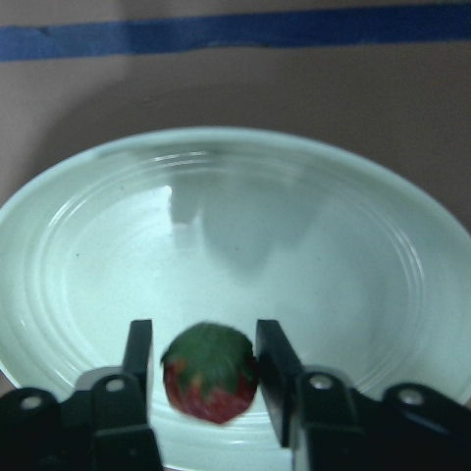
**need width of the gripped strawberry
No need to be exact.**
30 mm

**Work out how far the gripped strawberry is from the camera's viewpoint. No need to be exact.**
134 mm

